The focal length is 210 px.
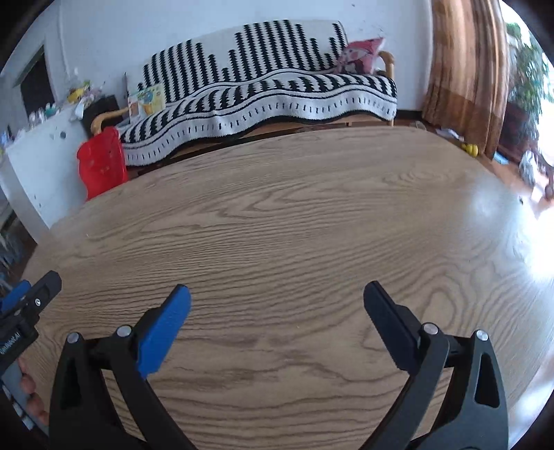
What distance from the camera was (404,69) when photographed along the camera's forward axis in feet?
4.207

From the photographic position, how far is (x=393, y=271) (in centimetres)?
17.1

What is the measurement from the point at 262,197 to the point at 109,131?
0.996 m

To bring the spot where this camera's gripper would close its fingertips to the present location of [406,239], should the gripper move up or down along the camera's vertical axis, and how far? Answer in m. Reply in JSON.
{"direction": "up", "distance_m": 0.024}

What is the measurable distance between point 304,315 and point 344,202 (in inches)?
5.62

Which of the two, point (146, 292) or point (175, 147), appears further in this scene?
point (175, 147)

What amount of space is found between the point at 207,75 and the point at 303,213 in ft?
4.511

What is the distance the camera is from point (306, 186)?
0.905 feet

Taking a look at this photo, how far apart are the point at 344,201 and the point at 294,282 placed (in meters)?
0.120

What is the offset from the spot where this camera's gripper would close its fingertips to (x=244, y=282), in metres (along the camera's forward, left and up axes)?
(0.059, 0.032, -0.014)

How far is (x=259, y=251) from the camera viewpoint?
0.692ft

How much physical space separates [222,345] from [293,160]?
0.280 m

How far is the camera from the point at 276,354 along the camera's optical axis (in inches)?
5.47

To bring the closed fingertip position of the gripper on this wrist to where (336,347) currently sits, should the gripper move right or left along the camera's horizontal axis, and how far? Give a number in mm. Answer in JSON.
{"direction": "right", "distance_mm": 42}

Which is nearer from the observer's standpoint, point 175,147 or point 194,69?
point 175,147

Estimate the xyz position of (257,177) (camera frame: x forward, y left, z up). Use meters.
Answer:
(0.308, 0.032, 0.074)

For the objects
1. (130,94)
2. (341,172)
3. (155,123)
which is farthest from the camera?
(130,94)

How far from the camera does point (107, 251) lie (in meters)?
0.245

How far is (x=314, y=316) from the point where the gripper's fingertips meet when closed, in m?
0.052

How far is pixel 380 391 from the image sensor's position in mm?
104

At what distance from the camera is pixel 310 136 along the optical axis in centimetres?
39.2

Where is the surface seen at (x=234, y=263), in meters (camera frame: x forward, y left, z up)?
(0.204, 0.043, -0.036)

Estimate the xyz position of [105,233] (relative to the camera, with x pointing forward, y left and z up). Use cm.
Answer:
(27.8, 30.0, -1.1)

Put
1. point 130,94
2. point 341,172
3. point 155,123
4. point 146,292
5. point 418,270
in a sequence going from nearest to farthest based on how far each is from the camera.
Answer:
point 418,270 < point 146,292 < point 341,172 < point 155,123 < point 130,94

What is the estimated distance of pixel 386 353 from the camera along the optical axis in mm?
124

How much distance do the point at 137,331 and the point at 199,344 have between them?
101 mm

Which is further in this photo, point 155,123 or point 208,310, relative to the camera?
point 155,123
